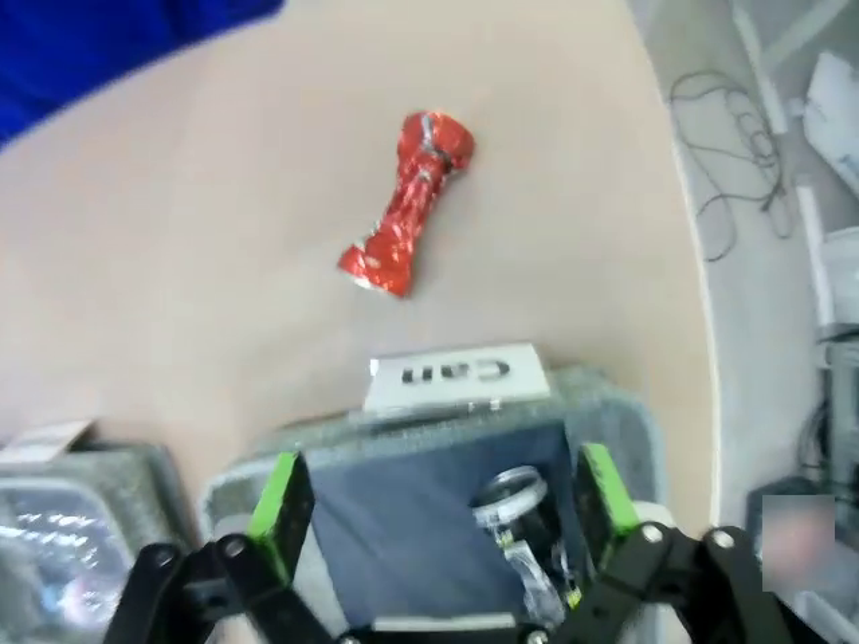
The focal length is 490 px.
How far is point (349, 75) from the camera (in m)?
0.345
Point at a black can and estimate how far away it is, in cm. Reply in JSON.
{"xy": [517, 517], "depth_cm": 28.9}
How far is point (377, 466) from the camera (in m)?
0.346
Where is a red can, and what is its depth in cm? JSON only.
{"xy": [407, 223], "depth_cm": 29.8}
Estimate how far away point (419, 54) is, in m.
0.341
